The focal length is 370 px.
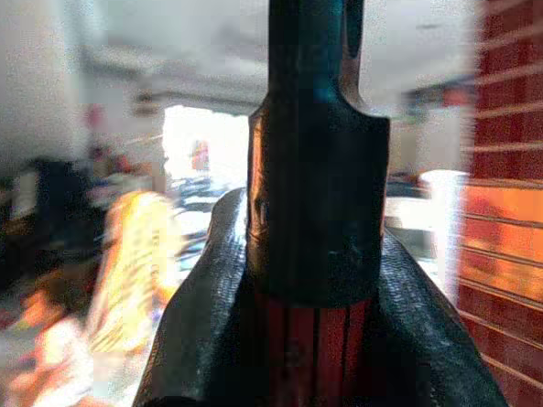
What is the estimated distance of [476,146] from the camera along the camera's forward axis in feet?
1.727

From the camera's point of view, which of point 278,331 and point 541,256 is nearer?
point 278,331

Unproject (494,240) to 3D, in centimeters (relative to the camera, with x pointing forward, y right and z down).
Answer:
(54.0, 32.3, 5.4)

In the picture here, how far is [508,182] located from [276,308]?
0.558 metres

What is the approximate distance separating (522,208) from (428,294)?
0.540 m

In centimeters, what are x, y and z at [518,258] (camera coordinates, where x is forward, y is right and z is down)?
(50.8, 33.7, 7.5)

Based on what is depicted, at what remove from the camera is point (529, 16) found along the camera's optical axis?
453 millimetres

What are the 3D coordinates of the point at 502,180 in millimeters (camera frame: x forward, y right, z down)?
(511, 316, -32)

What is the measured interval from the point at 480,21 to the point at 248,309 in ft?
1.952

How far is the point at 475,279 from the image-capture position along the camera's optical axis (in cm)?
57.1

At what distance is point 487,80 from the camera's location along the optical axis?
0.502m

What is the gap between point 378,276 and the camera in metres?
0.061

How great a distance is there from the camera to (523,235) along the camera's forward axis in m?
0.502

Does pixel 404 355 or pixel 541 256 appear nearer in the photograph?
pixel 404 355

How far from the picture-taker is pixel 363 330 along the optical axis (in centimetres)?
6.0

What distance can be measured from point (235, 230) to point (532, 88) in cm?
52.0

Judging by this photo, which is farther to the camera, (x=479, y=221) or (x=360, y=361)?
(x=479, y=221)

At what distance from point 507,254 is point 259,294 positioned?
571 millimetres

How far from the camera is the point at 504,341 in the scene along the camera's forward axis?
0.524 metres

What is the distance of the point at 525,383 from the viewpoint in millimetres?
493

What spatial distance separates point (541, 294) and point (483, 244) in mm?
99
